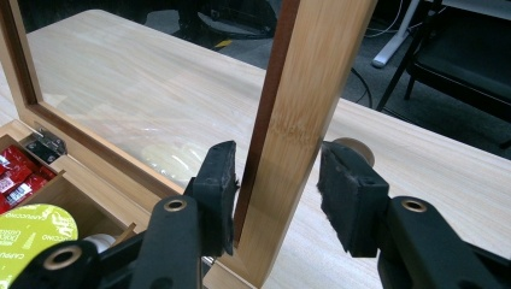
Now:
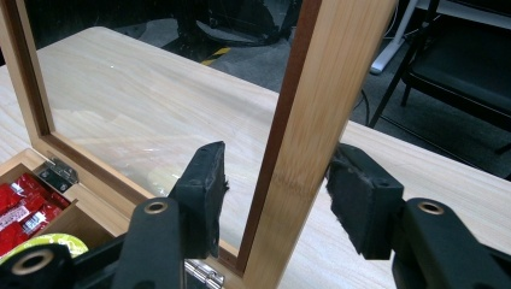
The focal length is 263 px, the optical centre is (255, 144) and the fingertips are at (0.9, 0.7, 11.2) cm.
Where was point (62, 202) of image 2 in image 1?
[50, 176]
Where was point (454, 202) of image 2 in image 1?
[462, 184]
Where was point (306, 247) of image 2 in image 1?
[307, 228]
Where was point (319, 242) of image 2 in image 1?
[321, 224]
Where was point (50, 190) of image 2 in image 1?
[38, 164]
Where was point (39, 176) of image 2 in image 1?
[25, 147]
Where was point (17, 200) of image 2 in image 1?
[2, 172]
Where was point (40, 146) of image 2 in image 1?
[27, 116]
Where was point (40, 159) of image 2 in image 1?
[27, 130]
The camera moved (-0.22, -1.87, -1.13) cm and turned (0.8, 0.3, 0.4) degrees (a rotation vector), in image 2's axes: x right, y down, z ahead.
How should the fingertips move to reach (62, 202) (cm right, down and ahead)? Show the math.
Match in image 1: (50, 176)
Lens distortion: small
Corrected for the turn = (50, 176) rotated by (-0.8, -0.3, -0.4) degrees = (48, 181)
Shift in y = 181 - 202 = -21 px
Pixels from centre = 181 - 144 = 37 px
Depth = (focal length × move down - pixels from centre × move ahead) / shift = (263 × (-1.87) - 37 × (-1.13)) / (-21) = (-491.81 - (-41.81)) / (-21) = -450 / (-21) = 21.4 cm
Right of the camera ≈ -15.9 cm
Down from the camera ≈ 4.8 cm
Offset = (right, down, depth) - fingertips = (-15.9, 4.8, 21.4) - (0.9, 0.7, 11.2) = (-16.8, 4.1, 10.2) cm
Would closing now pinch that exact spot? no
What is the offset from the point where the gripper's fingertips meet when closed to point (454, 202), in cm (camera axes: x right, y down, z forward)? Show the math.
Match in image 1: (462, 184)
Lens distortion: small, but the parallax is too slight for a reliable depth
Depth ≈ 27.2 cm
Right of the camera ≈ 20.9 cm
Down from the camera ≈ 6.2 cm
Offset = (right, down, depth) - fingertips = (20.9, 6.2, 27.2) - (0.9, 0.7, 11.2) = (20.0, 5.5, 16.0) cm
Would closing now pinch that exact spot? no
